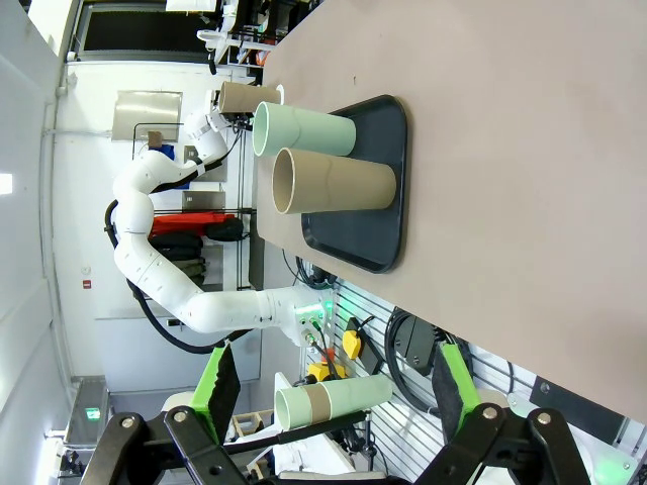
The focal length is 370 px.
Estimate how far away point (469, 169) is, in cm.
38.3
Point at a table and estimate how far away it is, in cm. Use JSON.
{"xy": [526, 152], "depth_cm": 31.2}
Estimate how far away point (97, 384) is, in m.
3.980
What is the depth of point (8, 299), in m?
2.383
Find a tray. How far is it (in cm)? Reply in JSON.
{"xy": [354, 234], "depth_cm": 61.0}
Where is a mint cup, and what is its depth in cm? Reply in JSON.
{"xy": [304, 132], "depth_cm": 54.1}
